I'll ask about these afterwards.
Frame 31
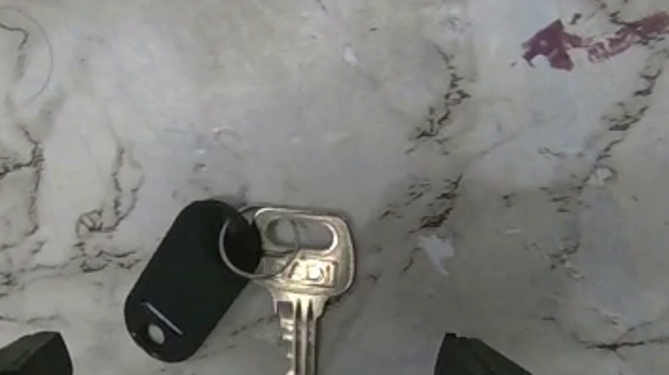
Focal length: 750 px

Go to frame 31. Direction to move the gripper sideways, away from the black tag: right.
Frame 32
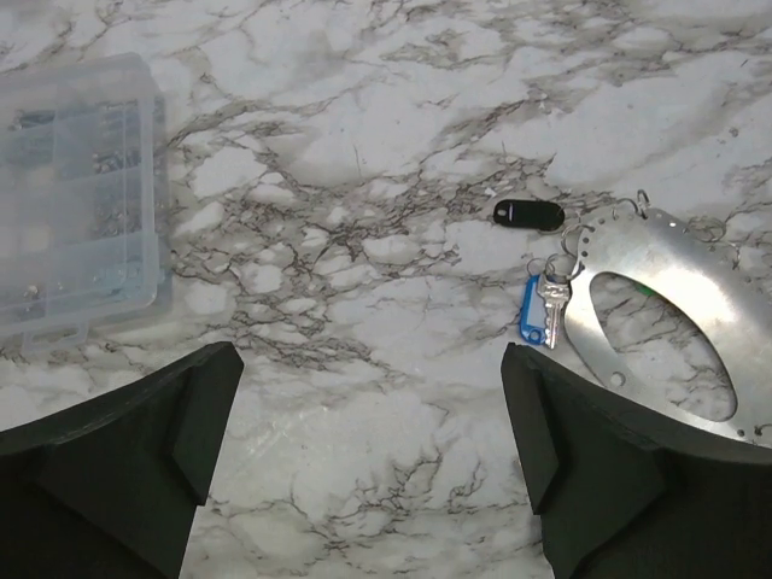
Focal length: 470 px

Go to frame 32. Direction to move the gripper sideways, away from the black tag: left.
